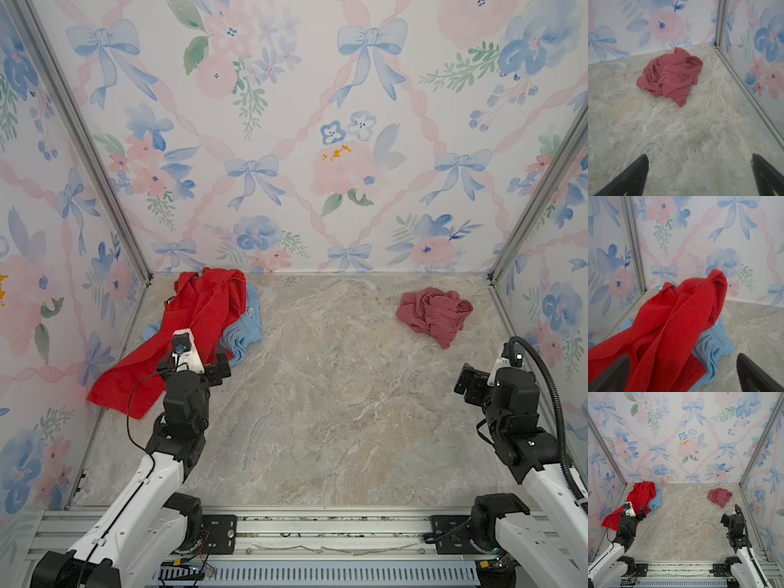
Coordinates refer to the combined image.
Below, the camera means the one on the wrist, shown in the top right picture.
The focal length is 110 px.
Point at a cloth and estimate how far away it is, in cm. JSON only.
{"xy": [670, 77], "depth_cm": 29.9}
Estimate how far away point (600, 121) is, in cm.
29.5
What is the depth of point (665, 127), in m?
0.288
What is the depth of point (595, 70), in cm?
41.3
